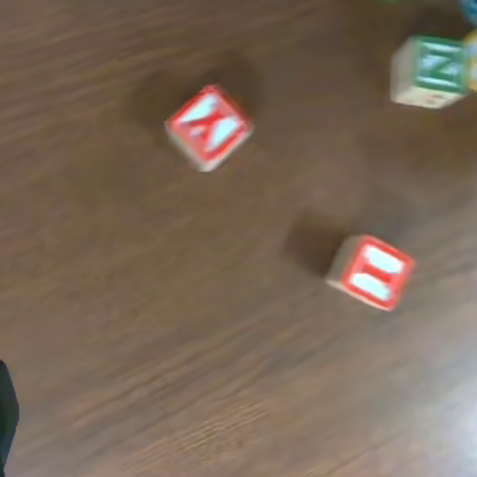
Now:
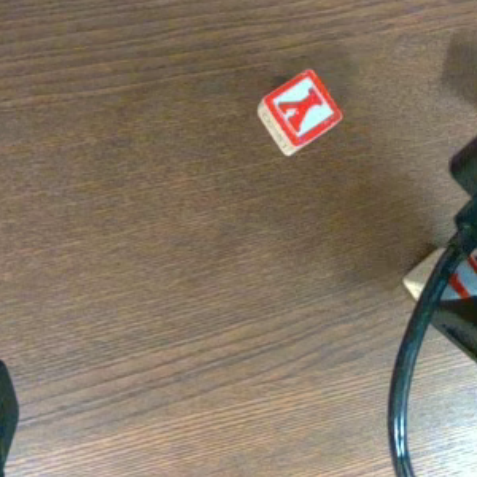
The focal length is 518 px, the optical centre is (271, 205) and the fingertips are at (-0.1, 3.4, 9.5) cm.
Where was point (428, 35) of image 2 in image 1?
[325, 35]
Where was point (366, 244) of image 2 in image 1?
[301, 247]
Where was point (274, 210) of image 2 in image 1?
[204, 228]
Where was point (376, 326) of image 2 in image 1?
[323, 324]
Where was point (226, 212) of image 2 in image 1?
[158, 236]
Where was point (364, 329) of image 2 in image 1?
[313, 329]
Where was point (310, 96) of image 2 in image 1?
[214, 111]
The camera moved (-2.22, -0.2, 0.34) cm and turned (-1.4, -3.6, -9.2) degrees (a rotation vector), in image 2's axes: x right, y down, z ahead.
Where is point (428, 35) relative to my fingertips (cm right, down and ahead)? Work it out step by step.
Match in image 1: (325, 35)
Lens distortion: small
Without the rotation = (325, 35) rotated by (1.4, 3.6, 9.2) degrees = (387, 33)
Parallax in x = 387 − 428 = -41 px
Pixels from centre = 387 − 271 = 116 px
Depth = (focal length × move right − pixels from centre × move ahead) / parallax = (518 × (-2.22) − 116 × 0.34) / (-41) = (-1149.96 − 39.44) / (-41) = -1189.4 / (-41) = 29.0 cm
Right of the camera = (x − centre x) × depth / focal length = (428 − 271) × 29.0 / 518 = 8.8 cm
Down from the camera = (y − centre y) × depth / focal length = (35 − 205) × 29.0 / 518 = -9.5 cm
From the fingertips = (right, down, depth) − fingertips = (8.8, -9.5, 29.0) − (-0.1, 3.4, 9.5) = (8.9, -12.9, 19.5) cm
Is that point where the fingertips would close? no
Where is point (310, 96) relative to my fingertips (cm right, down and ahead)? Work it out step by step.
Match in image 1: (214, 111)
Lens distortion: small
Without the rotation = (214, 111) rotated by (1.4, 3.6, 9.2) degrees = (263, 93)
Parallax in x = 263 − 310 = -47 px
Pixels from centre = 263 − 271 = -8 px
Depth = (focal length × move right − pixels from centre × move ahead) / parallax = (518 × (-2.22) − (-8) × 0.34) / (-47) = (-1149.96 − (-2.72)) / (-47) = -1147.24 / (-47) = 24.4 cm
Right of the camera = (x − centre x) × depth / focal length = (310 − 271) × 24.4 / 518 = 1.8 cm
Down from the camera = (y − centre y) × depth / focal length = (96 − 205) × 24.4 / 518 = -5.1 cm
From the fingertips = (right, down, depth) − fingertips = (1.8, -5.1, 24.4) − (-0.1, 3.4, 9.5) = (1.9, -8.5, 14.9) cm
Is that point where the fingertips would close? no
